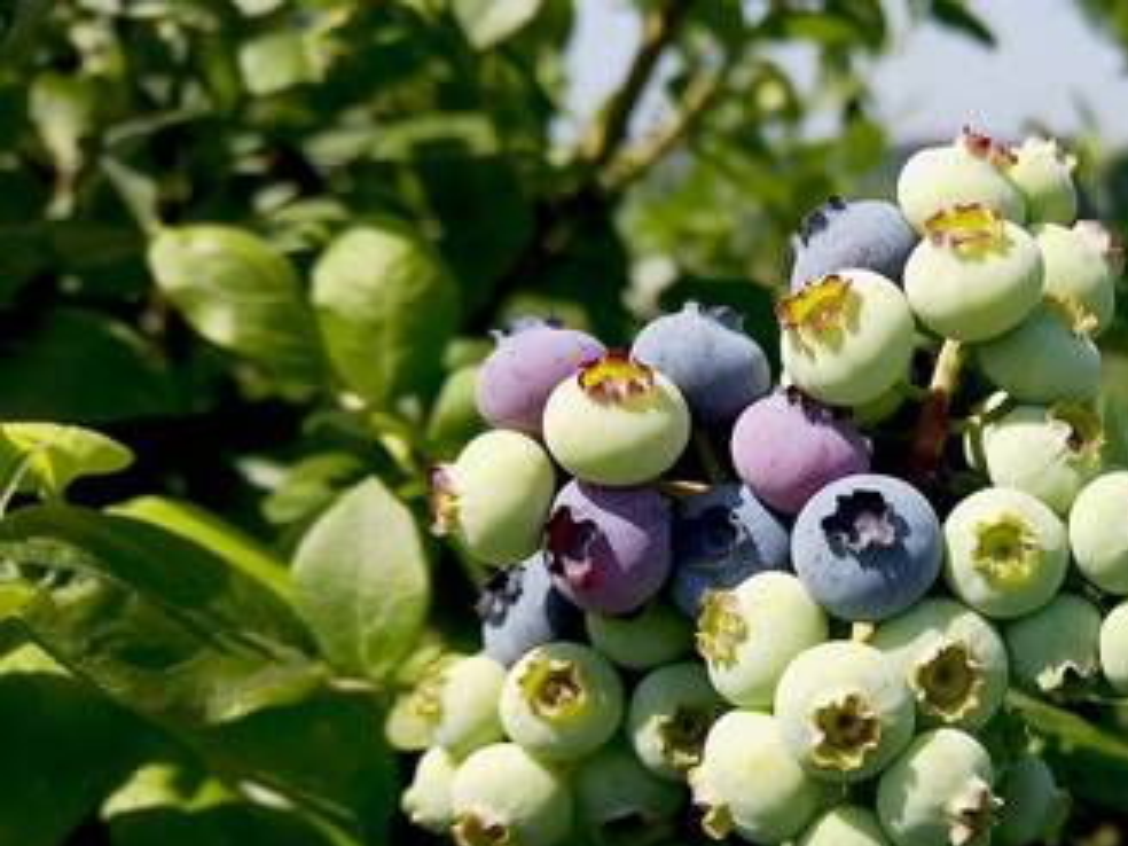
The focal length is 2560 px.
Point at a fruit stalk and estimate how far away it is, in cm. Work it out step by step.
Pixel: (937, 410)
Edges: (919, 476), (954, 342)
Size in the image = √((954 − 919)² + (476 − 342)²) = 138 px
Physical size ≈ 1.3 cm
Distance = focal length × physical size / size in the image = 2560 × 1.3 / 138 = 24.1 cm
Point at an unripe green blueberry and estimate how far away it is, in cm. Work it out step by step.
Pixel: (617, 421)
Edges: (545, 421), (689, 424)
Size in the image = √((689 − 545)² + (424 − 421)²) = 144 px
Physical size ≈ 1.3 cm
Distance = focal length × physical size / size in the image = 2560 × 1.3 / 144 = 23.1 cm
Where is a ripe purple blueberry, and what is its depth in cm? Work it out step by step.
Pixel: (868, 548)
Edges: (796, 572), (940, 524)
Size in the image = √((940 − 796)² + (572 − 524)²) = 152 px
Physical size ≈ 1.4 cm
Distance = focal length × physical size / size in the image = 2560 × 1.4 / 152 = 23.6 cm
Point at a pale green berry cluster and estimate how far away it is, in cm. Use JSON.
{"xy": [847, 620], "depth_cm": 23.8}
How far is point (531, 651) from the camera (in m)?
0.249
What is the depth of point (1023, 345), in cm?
24.3
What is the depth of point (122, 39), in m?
0.389
